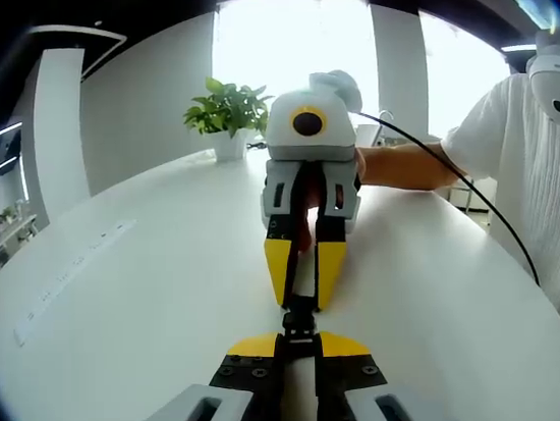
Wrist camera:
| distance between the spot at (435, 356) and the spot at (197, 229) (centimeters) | 30 |
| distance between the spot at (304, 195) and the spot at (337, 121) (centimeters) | 8 |
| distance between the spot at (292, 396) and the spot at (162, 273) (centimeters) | 18 |
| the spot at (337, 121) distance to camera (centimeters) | 15 |
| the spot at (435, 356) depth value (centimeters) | 9 |
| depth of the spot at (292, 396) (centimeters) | 8 |
